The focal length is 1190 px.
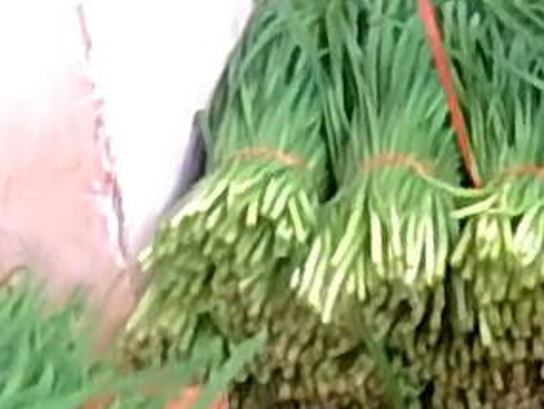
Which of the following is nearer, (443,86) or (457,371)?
(457,371)

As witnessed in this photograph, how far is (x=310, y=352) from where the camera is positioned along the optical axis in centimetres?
89.7

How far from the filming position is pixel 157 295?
91.1 cm

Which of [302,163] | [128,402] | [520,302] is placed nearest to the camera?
[128,402]

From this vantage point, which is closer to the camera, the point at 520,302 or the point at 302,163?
the point at 520,302

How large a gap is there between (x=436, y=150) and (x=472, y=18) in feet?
0.539

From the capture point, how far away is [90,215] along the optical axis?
90.0 centimetres

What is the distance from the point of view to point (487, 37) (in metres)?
1.054

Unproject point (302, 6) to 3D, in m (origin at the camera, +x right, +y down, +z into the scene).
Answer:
(0.030, -0.194, 1.160)

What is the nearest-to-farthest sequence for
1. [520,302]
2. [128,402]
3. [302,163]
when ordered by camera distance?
[128,402]
[520,302]
[302,163]

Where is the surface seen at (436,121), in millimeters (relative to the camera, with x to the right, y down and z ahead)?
(137, -69, 982)

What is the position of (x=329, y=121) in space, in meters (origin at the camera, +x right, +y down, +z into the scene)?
(0.049, -0.070, 1.006)

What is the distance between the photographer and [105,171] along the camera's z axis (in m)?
0.894

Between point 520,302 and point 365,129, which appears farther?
point 365,129

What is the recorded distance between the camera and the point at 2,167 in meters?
0.933

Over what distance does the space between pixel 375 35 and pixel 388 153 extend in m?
0.152

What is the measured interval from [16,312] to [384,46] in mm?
407

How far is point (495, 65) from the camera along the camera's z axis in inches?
40.74

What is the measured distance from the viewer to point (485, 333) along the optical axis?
0.845m

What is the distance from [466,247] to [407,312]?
0.220 ft

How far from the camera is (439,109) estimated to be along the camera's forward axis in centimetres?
99.4

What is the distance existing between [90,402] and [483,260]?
0.935ft

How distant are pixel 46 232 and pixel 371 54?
0.310 metres
